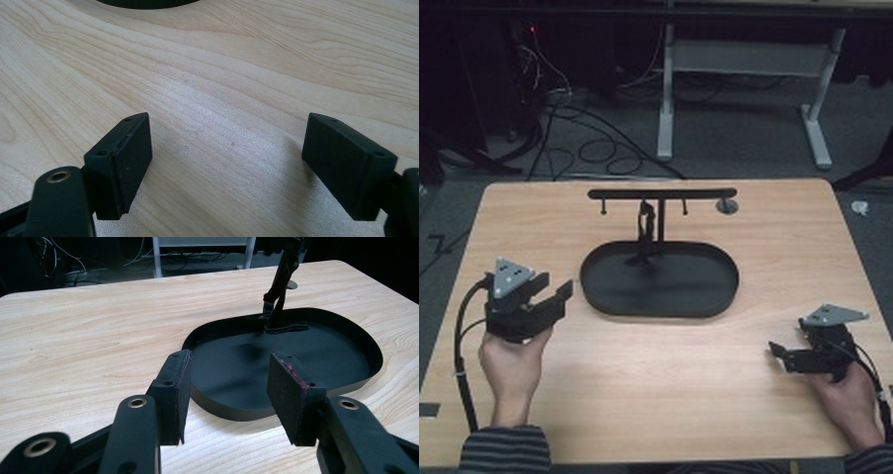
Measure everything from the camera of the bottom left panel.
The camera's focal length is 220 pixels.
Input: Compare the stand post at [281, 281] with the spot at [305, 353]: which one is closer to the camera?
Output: The stand post at [281, 281].
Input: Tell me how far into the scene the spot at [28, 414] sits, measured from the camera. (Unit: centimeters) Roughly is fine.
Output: I'd estimate 23 cm.
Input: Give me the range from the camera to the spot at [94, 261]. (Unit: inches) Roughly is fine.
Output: It's about 60 in away.
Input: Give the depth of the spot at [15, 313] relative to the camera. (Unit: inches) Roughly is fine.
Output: I'd say 13 in.
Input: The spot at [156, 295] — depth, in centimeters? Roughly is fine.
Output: It's 41 cm away.
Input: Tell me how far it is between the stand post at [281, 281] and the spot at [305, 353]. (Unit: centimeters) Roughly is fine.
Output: It's about 13 cm.
